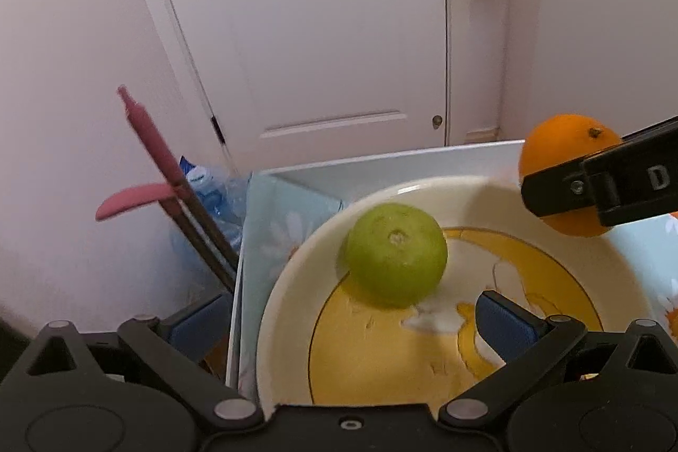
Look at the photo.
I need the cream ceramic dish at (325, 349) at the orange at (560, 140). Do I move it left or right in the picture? right
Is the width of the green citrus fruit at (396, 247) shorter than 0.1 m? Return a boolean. true
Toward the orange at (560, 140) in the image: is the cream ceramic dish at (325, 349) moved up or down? up
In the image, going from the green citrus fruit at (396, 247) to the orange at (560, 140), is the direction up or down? up
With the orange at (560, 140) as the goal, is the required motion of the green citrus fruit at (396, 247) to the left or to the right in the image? right
